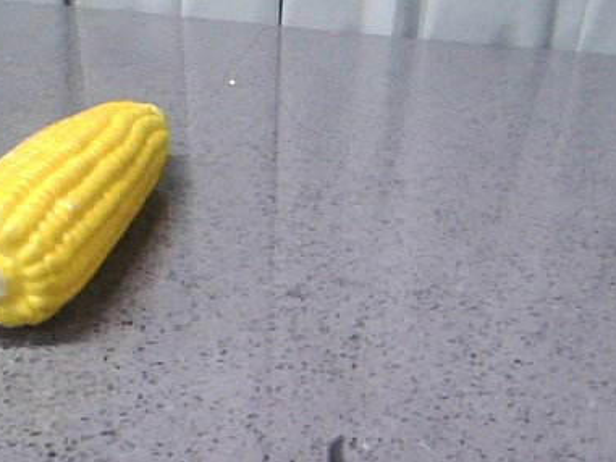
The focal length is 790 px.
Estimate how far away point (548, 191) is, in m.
0.419
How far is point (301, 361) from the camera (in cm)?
26.8
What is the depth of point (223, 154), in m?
0.435
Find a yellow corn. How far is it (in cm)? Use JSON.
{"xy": [25, 233], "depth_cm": 25.5}
